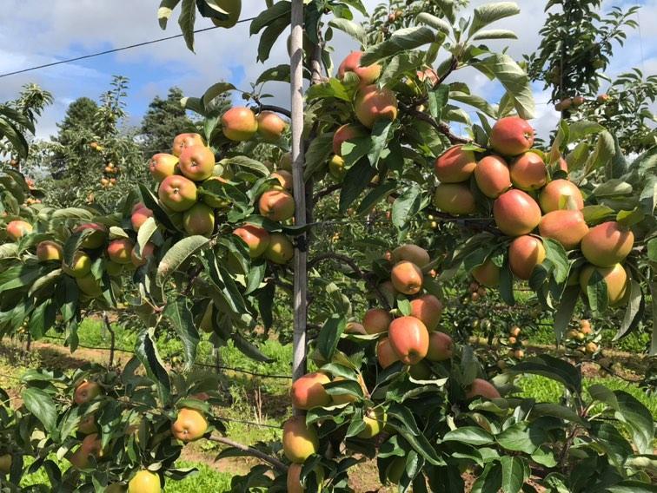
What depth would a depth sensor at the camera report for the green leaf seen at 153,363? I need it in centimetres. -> Approx. 111.5 centimetres
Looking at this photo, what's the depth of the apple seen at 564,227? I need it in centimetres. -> Approx. 99.7 centimetres
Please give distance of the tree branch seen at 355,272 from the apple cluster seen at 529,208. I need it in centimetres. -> Approx. 34.1 centimetres
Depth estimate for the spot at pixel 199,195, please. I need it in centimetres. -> Approx. 116.8 centimetres
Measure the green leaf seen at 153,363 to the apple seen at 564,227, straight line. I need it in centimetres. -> Approx. 64.7 centimetres
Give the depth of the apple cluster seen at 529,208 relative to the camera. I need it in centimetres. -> Approx. 101.5 centimetres
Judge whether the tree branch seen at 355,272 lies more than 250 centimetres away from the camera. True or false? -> False
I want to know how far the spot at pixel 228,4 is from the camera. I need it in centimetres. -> Approx. 125.2 centimetres
